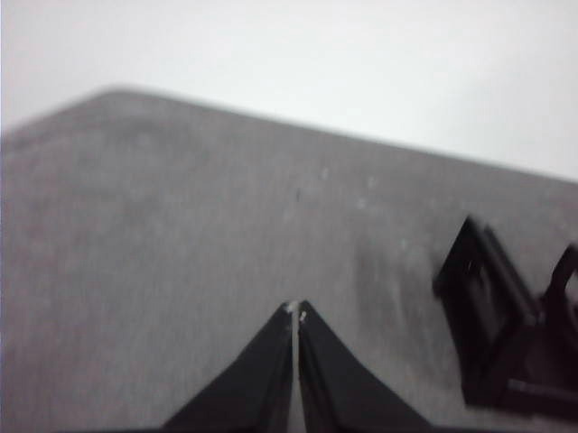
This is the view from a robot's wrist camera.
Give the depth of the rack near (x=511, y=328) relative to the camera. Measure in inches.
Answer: 9.2in.
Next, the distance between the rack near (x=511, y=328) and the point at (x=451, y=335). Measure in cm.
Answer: 8.6cm.
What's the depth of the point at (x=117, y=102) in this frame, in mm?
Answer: 619mm.
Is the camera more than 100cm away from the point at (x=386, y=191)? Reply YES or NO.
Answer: NO.
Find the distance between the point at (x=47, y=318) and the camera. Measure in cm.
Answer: 25.9cm.
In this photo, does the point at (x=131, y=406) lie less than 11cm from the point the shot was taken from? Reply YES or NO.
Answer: NO.
